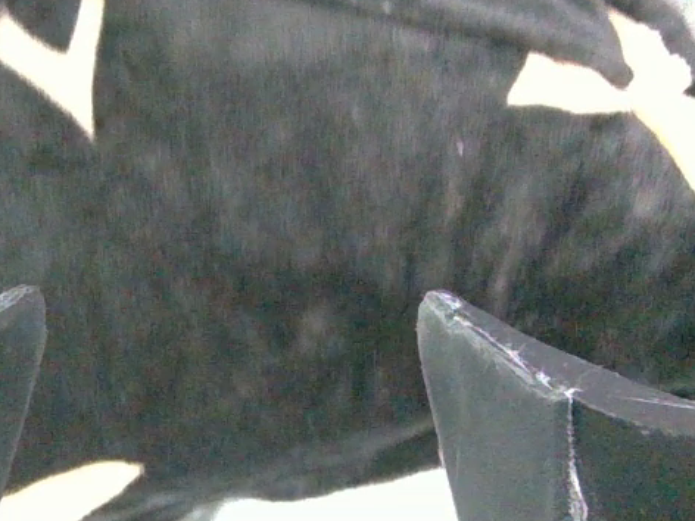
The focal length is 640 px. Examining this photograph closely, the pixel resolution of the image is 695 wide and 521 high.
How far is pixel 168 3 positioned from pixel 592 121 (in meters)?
0.138

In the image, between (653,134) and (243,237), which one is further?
(653,134)

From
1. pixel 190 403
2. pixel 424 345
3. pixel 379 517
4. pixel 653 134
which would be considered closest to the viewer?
pixel 424 345

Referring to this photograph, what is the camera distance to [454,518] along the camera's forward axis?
349 mm

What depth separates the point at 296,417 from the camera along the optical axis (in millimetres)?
220

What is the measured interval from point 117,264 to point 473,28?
0.130 metres

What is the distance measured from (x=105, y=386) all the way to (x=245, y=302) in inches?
2.20

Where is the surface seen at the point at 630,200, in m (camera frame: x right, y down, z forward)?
(0.090, -0.020, 0.218)

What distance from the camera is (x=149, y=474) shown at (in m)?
0.231

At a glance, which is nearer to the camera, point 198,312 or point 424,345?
point 424,345

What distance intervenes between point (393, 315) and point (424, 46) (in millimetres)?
83

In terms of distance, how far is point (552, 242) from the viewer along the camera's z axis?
21.0cm

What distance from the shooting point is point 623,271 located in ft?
0.727

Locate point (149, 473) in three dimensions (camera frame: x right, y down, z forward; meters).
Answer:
(-0.073, 0.078, 0.230)

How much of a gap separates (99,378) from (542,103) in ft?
0.545

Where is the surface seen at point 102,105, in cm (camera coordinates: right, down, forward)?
(-7.4, -4.7, 18.1)

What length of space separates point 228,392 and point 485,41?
13.7cm

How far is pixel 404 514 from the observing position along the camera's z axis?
1.165 feet

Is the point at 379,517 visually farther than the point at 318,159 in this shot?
Yes

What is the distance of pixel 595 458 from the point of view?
0.255 ft

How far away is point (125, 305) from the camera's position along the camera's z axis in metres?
0.192

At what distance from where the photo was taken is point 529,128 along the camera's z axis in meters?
0.204

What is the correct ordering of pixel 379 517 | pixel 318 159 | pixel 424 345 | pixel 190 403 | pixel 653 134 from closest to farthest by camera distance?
pixel 424 345 < pixel 318 159 < pixel 190 403 < pixel 653 134 < pixel 379 517
